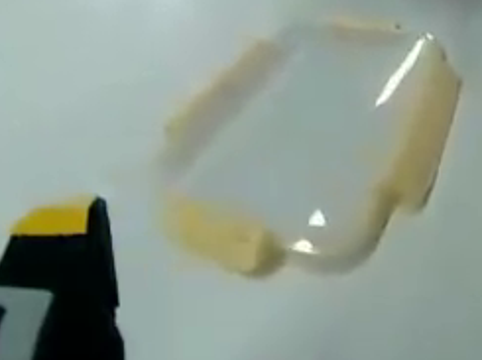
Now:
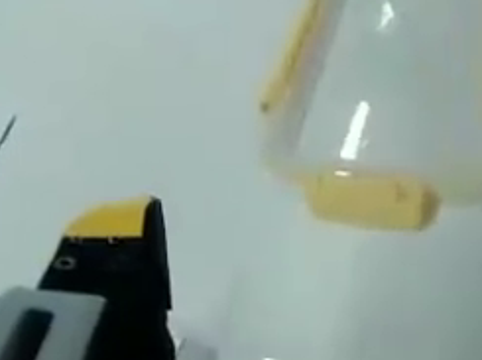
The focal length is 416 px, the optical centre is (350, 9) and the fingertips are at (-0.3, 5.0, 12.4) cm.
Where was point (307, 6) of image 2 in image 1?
[238, 59]
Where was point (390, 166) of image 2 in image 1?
[248, 209]
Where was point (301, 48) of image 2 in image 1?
[217, 94]
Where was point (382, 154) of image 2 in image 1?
[251, 198]
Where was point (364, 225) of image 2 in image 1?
[202, 254]
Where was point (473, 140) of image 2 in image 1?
[337, 207]
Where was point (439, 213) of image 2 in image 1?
[281, 268]
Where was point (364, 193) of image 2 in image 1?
[209, 225]
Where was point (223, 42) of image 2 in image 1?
[159, 74]
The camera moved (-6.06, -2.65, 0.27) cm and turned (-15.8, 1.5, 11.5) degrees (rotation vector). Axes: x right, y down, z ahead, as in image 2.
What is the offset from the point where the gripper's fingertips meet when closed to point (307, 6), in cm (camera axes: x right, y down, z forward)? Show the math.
Same point in image 1: (238, 59)
Lens distortion: small
With the camera's turn undone = (238, 59) rotated by (15.8, -1.5, -11.5) degrees = (227, -33)
Parallax in x = 227 - 307 = -80 px
Pixels from centre = 227 - 350 = -123 px
Depth = (focal length · move right - pixels from centre · move ahead) / parallax = (416 · (-6.06) - (-123) · 0.27) / (-80) = (-2520.96 - (-33.21)) / (-80) = -2487.75 / (-80) = 31.1 cm
Right of the camera = (x - centre x) · depth / focal length = (307 - 350) · 31.1 / 416 = -3.2 cm
Down from the camera = (y - centre y) · depth / focal length = (6 - 9) · 31.1 / 416 = -0.2 cm
From the fingertips = (right, down, depth) - fingertips = (-3.2, -0.2, 31.1) - (-0.3, 5.0, 12.4) = (-2.9, -5.2, 18.7) cm
Would the fingertips close on that exact spot? no
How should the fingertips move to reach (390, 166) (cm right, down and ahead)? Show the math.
Same point in image 1: (248, 209)
Lens distortion: significant, but it mostly cancels in the depth
With the camera's turn undone = (248, 209) rotated by (15.8, -1.5, -11.5) degrees = (274, 98)
Parallax in x = 274 - 390 = -116 px
Pixels from centre = 274 - 350 = -76 px
Depth = (focal length · move right - pixels from centre · move ahead) / parallax = (416 · (-6.06) - (-76) · 0.27) / (-116) = (-2520.96 - (-20.52)) / (-116) = -2500.44 / (-116) = 21.6 cm
Right of the camera ≈ 2.1 cm
Down from the camera ≈ 8.6 cm
From the fingertips = (right, down, depth) - fingertips = (2.1, 8.6, 21.6) - (-0.3, 5.0, 12.4) = (2.4, 3.6, 9.2) cm
Would the fingertips close on that exact spot? no
